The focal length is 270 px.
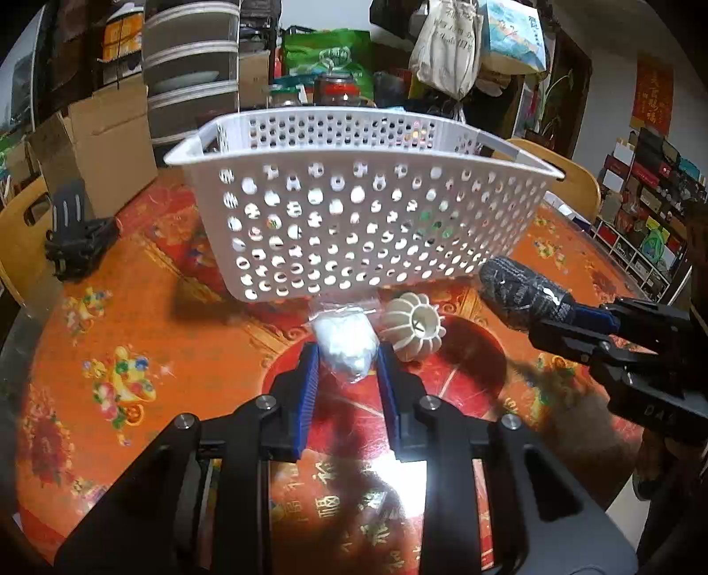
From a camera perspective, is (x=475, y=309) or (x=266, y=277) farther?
(x=475, y=309)

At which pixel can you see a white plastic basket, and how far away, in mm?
(354, 221), 157 mm

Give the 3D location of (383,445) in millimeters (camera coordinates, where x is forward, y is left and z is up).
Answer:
(136, -21, -95)

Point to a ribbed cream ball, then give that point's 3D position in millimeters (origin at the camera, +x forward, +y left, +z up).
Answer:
(413,327), at (154, -38, -27)

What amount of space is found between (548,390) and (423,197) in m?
0.177

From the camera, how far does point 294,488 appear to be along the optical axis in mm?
112

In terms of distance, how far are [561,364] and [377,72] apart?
1.305 metres

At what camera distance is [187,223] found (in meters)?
0.292

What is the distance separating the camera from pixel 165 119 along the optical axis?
0.405 metres

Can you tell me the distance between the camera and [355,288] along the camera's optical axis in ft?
0.678

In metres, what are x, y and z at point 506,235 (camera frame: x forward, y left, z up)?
(0.205, -0.138, 0.039)

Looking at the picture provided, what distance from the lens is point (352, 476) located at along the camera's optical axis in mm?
120

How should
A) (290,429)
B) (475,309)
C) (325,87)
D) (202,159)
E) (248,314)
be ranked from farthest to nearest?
(325,87) > (475,309) > (248,314) > (202,159) > (290,429)

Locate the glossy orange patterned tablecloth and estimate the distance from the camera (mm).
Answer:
(132, 327), 173 mm

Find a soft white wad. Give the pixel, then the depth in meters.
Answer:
[347, 343], 0.116 meters

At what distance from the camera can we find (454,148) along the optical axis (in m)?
0.313

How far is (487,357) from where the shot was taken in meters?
0.183

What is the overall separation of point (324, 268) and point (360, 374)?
86mm

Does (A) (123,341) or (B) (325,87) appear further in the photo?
(B) (325,87)

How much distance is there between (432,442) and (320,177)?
4.91 inches

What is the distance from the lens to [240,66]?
67.3cm
